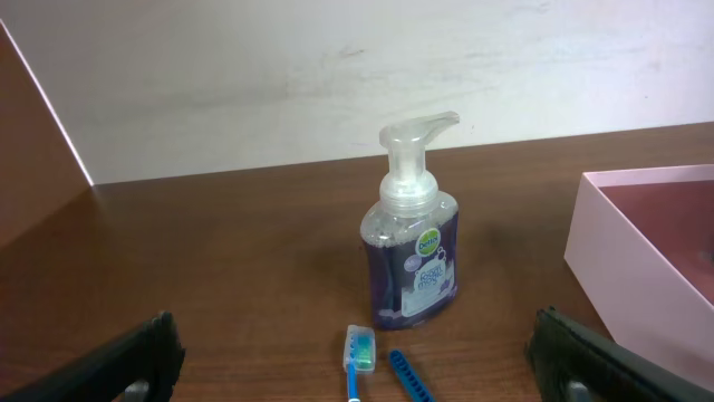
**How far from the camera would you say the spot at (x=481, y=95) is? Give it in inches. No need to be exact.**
23 inches

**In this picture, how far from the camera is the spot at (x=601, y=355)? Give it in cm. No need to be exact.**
7 centimetres

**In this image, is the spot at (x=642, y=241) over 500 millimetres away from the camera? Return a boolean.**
false

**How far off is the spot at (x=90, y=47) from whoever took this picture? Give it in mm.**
560 millimetres

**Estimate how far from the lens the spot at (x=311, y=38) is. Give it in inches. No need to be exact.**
21 inches

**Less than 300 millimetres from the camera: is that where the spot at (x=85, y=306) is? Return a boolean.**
false

